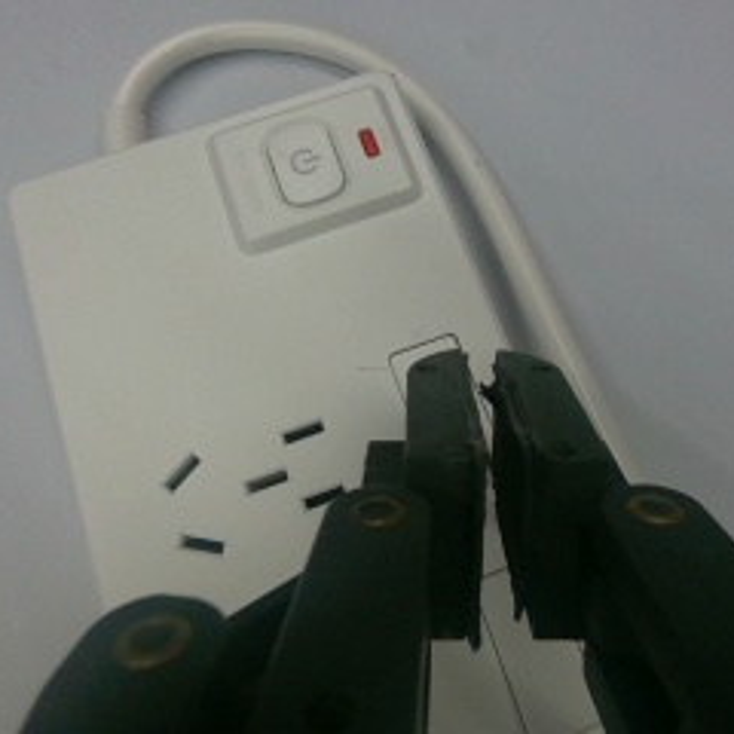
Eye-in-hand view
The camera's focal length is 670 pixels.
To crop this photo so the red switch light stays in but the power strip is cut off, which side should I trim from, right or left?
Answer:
left
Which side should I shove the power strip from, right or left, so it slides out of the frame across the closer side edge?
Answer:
right
